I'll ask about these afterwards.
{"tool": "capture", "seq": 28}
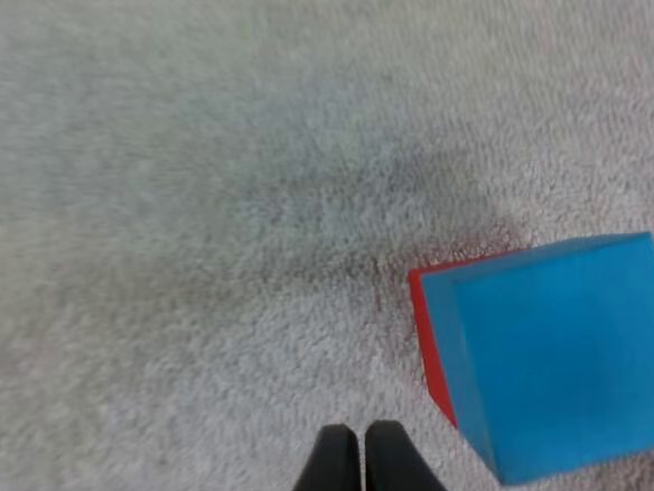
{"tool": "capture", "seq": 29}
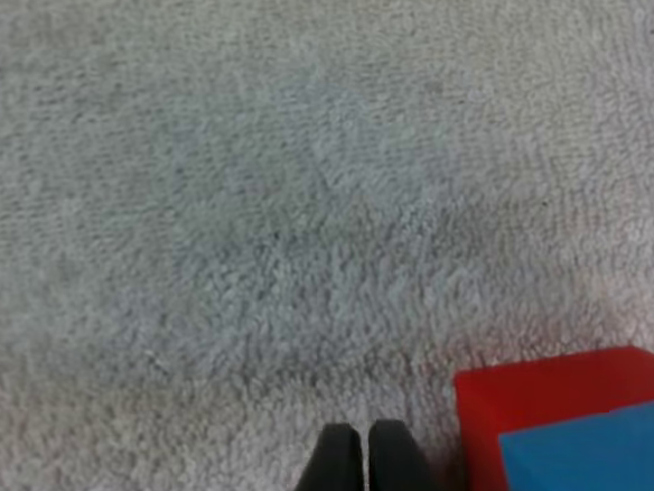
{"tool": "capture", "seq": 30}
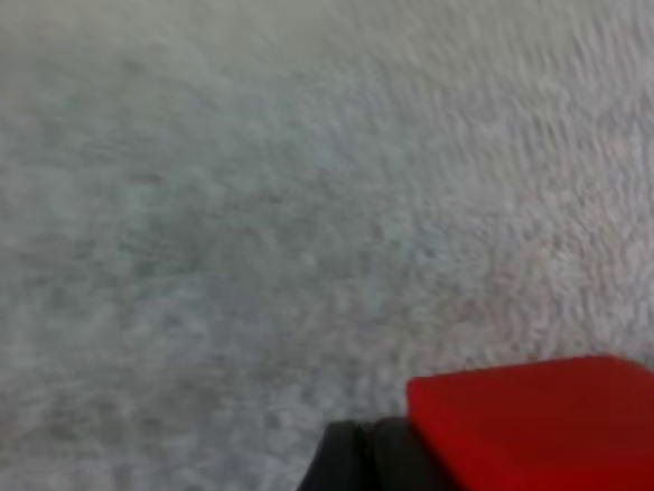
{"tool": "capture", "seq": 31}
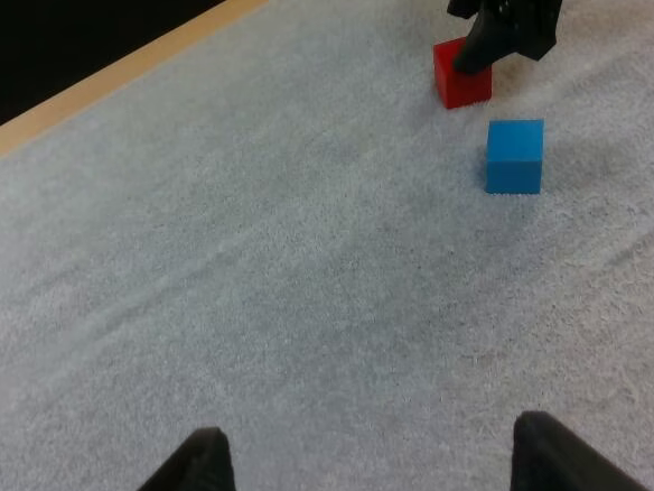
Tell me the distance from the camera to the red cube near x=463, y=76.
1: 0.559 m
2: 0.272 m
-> 1
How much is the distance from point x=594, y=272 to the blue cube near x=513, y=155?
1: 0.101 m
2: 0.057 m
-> 1
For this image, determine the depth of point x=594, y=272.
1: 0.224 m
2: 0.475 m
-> 2
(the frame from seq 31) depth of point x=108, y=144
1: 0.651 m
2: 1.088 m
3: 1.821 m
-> 1
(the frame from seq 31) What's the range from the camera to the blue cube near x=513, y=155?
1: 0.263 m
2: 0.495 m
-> 2
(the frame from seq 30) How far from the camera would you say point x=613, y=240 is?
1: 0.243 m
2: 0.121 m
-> 2
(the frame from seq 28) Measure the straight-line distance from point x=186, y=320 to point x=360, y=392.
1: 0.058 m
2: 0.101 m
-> 1
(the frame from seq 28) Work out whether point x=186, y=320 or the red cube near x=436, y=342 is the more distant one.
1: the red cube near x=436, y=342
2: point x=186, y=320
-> 2
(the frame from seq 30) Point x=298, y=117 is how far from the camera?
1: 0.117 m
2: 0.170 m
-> 1
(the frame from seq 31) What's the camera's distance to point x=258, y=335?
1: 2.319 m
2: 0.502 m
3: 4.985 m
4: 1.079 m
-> 2
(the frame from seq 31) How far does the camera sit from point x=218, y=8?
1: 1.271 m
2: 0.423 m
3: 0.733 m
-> 3
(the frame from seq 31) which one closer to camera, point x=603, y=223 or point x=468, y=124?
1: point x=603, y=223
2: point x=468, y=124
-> 1
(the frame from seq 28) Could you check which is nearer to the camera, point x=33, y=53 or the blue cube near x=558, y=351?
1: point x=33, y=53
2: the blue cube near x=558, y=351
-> 2
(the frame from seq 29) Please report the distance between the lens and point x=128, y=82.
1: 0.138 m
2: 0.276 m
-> 1
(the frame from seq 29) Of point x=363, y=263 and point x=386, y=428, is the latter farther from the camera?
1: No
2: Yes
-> 1
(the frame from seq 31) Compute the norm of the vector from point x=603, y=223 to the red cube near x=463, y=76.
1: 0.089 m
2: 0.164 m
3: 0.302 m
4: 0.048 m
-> 2
